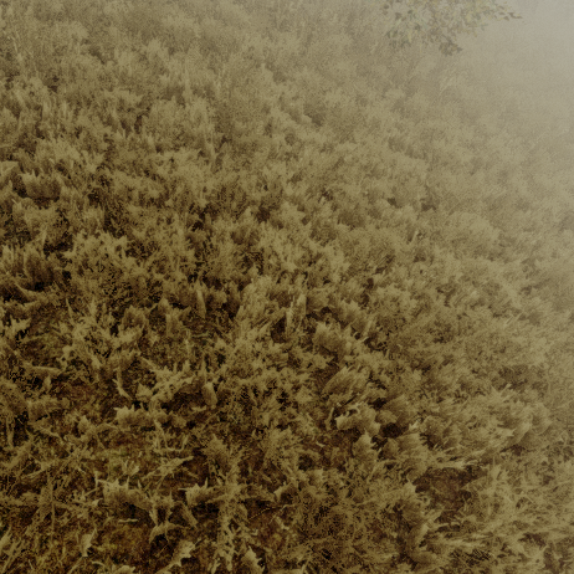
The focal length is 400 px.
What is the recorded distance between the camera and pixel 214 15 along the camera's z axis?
8764 millimetres

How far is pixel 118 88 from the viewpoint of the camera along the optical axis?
5.03 m

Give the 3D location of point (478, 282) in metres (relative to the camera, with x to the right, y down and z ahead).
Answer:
(2.48, -0.03, 5.16)

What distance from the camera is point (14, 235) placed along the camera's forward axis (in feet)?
12.6

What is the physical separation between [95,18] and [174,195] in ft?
13.6

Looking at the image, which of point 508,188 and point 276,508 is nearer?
point 276,508

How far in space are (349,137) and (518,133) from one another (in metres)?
5.02

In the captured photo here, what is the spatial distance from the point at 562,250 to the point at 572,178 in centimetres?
261

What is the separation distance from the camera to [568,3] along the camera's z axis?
22.3 metres

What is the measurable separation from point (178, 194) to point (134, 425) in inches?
98.5

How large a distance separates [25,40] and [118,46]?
111cm

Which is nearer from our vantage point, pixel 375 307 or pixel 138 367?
pixel 138 367

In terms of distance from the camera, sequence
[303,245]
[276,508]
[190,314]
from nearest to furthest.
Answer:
1. [276,508]
2. [190,314]
3. [303,245]

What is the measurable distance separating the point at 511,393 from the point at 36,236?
4790 mm

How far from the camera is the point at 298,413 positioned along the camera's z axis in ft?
11.5

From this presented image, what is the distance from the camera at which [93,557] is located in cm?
241

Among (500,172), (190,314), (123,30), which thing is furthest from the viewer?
(500,172)

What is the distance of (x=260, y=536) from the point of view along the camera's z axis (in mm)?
2764

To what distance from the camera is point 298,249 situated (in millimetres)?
4455

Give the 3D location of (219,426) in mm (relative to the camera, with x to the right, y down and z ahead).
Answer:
(-563, 1174, 3211)

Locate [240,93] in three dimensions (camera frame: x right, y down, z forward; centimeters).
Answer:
(-62, -255, 561)

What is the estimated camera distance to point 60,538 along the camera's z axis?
242 centimetres

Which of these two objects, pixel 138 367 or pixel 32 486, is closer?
pixel 32 486
